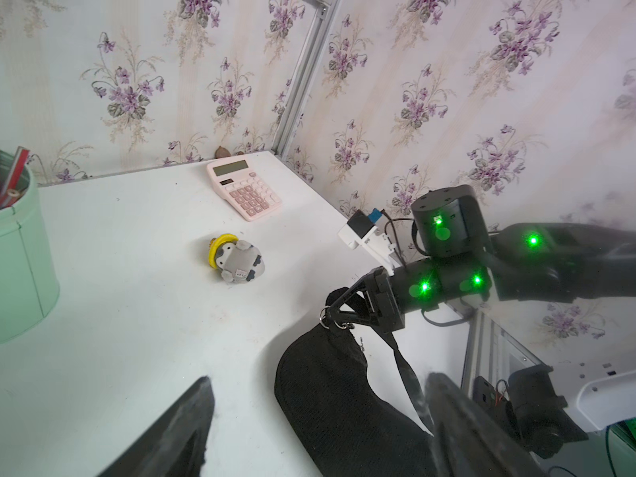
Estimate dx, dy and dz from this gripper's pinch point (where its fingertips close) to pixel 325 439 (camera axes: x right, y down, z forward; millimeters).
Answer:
(7, 184, 239)

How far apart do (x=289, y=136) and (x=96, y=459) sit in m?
0.782

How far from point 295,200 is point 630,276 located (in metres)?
0.569

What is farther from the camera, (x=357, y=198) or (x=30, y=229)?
(x=357, y=198)

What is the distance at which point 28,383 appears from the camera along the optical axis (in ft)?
0.874

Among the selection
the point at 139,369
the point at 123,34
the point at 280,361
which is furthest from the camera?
the point at 123,34

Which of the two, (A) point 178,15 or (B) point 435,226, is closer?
(B) point 435,226

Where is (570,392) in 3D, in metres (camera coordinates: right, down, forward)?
(0.344, 0.196, 0.359)

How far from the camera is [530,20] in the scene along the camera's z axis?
504 mm

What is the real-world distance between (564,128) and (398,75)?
0.366 m

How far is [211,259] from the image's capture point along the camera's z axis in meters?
0.419

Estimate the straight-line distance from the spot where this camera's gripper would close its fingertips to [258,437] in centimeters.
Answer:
28.7

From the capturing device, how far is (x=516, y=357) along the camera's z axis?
637mm

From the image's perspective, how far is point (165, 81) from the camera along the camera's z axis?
496mm

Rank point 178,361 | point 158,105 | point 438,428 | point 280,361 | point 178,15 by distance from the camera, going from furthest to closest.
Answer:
point 158,105
point 178,15
point 280,361
point 178,361
point 438,428

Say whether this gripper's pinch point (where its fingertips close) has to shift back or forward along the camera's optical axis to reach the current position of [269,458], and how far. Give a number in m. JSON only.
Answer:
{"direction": "forward", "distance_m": 0.213}

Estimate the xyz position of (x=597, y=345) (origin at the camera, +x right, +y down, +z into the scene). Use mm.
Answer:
(644, 231, 604)

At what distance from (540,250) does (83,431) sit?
1.564ft

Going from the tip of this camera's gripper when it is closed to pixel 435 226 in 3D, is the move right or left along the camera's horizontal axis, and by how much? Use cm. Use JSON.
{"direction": "right", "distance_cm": 12.8}

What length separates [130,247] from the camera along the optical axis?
40.4 cm

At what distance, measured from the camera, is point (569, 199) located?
1.812 feet

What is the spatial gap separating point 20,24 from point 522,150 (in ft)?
2.767

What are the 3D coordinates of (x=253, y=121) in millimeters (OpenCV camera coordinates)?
(-176, -300, 729)

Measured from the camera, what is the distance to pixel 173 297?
0.382m

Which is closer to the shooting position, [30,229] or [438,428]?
[438,428]

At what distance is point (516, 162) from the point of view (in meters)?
0.582

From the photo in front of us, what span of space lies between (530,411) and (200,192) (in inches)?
25.64
